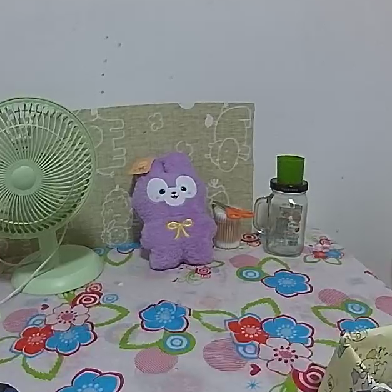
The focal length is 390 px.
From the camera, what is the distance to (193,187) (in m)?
0.726

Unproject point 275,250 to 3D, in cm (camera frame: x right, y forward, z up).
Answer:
(15.6, 73.9, -10.3)

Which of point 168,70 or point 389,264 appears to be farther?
point 389,264

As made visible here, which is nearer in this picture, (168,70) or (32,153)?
(32,153)

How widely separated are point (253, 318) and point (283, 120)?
1.510 ft

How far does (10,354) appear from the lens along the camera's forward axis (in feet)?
1.453

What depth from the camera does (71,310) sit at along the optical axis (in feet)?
1.823

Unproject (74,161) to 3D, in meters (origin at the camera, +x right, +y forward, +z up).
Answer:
(-0.176, 0.544, 0.055)

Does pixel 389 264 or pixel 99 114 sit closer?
pixel 99 114

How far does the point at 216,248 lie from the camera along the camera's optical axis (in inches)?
30.27

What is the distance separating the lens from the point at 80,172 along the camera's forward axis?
0.557 meters

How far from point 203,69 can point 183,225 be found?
1.056 feet

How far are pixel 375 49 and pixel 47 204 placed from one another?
2.602 ft

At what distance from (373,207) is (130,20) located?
717mm

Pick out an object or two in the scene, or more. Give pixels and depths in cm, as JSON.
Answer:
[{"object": "green desk fan", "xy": [26, 191], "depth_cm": 51.2}, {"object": "purple plush toy", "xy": [177, 214], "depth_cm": 69.0}, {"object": "green lid", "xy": [291, 171], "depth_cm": 70.1}]

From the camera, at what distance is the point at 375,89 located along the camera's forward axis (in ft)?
2.746

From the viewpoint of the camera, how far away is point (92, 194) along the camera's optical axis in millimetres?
775

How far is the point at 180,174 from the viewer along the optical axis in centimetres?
74.0
